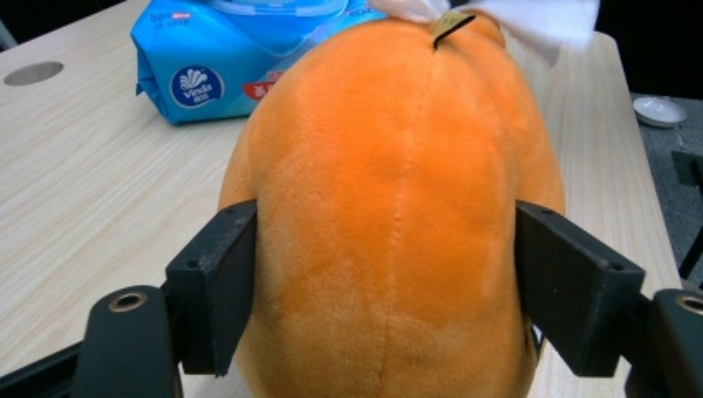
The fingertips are 6.5 centimetres off the tabletop.
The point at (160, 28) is 6.7 centimetres above the tabletop.
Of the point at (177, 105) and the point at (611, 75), the point at (177, 105) is higher.
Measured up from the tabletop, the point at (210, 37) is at 6.1 centimetres.
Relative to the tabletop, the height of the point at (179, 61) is 5.0 centimetres.
